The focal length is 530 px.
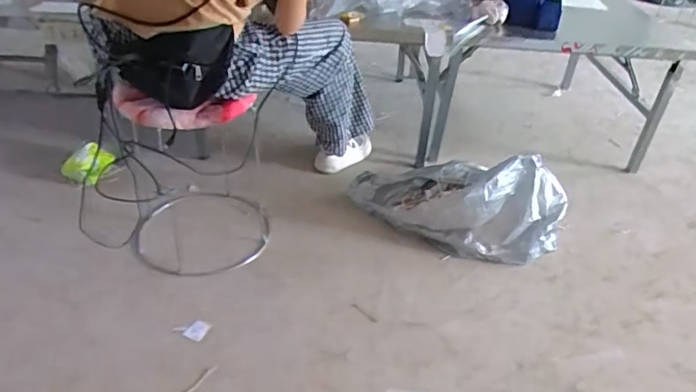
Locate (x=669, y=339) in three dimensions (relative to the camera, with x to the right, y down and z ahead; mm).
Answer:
(783, 349, 1265)

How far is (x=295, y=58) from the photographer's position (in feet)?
4.25

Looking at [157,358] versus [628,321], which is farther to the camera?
[628,321]

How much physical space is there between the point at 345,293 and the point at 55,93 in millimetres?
1051

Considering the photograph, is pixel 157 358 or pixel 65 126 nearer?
pixel 157 358

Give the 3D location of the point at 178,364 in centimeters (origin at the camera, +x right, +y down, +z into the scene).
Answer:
(-35.6, 35.4, 112.2)

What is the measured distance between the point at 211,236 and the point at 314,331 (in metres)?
0.43

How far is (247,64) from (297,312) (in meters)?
0.57

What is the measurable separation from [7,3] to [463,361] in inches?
61.00

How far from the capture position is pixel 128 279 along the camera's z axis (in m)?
1.33

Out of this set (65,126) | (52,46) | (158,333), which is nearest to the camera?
(158,333)

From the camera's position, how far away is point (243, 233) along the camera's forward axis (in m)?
1.48

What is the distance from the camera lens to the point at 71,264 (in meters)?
1.34

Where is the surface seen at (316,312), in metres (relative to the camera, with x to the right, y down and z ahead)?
(-0.074, 0.273, 1.246)

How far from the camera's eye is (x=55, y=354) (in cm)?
111.7

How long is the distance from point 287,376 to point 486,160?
4.284ft

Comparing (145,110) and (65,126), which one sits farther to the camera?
(65,126)

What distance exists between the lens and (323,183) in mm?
1668

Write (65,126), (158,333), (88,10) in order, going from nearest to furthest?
(88,10), (158,333), (65,126)

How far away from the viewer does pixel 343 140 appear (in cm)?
164.3

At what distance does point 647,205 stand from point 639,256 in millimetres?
292

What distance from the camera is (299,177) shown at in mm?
1713

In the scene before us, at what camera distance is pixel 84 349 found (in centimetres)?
112.8
